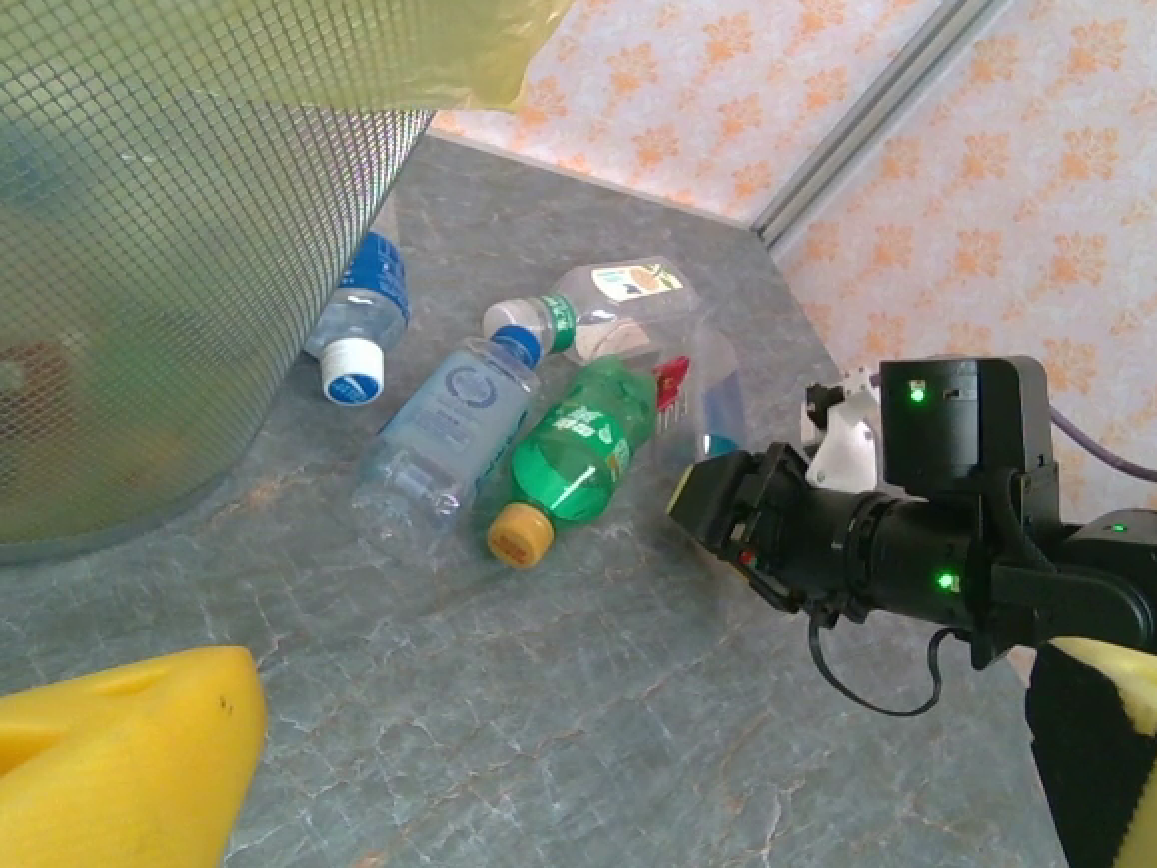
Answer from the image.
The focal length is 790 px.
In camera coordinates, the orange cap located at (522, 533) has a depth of 387mm.
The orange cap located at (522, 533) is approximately 29mm in width.
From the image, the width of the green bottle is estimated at 54mm.
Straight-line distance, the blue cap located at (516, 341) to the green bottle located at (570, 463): 95mm.
